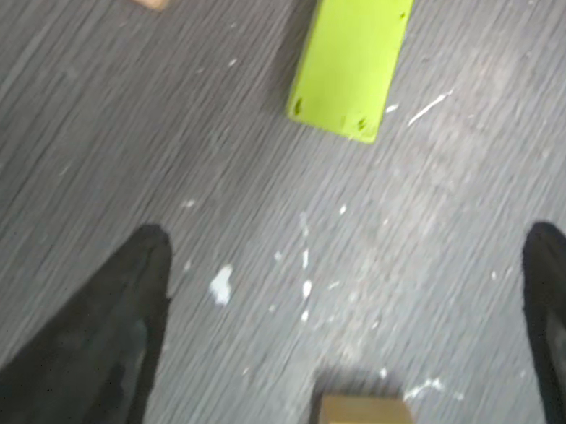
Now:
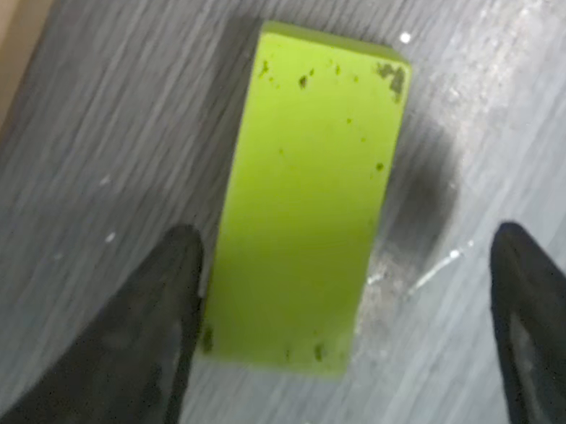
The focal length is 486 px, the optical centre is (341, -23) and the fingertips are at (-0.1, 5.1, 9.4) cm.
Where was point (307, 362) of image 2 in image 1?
[353, 129]
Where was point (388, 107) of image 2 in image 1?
out of view
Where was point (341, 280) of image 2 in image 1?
[377, 78]
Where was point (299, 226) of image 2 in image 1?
[358, 42]
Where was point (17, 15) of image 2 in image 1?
out of view
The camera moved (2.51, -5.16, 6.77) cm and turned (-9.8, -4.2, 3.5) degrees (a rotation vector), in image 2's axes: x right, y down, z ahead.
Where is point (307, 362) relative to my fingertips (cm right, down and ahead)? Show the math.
Match in image 1: (353, 129)
Lens distortion: small
Without the rotation = (353, 129) rotated by (9.8, 4.2, -3.5) degrees = (394, 40)
Shift in y = 40 − 362 = -322 px
Pixels from centre = 40 − (-23) = 63 px
Depth = (focal length × move down − pixels from centre × move ahead) ÷ shift = (486 × (-5.16) − 63 × 6.77) ÷ (-322) = (-2507.76 − 426.51) ÷ (-322) = -2934.27 ÷ (-322) = 9.1 cm
Right of the camera ≈ -0.7 cm
Down from the camera ≈ 6.8 cm
Offset = (right, down, depth) − fingertips = (-0.7, 6.8, 9.1) − (-0.1, 5.1, 9.4) = (-0.6, 1.7, -0.3) cm
Between the fingers? maybe
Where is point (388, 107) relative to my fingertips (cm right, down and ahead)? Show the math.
Match in image 1: out of view, so can't triangulate
Depth ≈ 9.2 cm
Right of the camera ≈ 0.9 cm
Down from the camera ≈ 2.3 cm
Offset = (right, down, depth) − fingertips = (0.9, 2.3, 9.2) − (-0.1, 5.1, 9.4) = (1.0, -2.8, -0.2) cm
Between the fingers? no
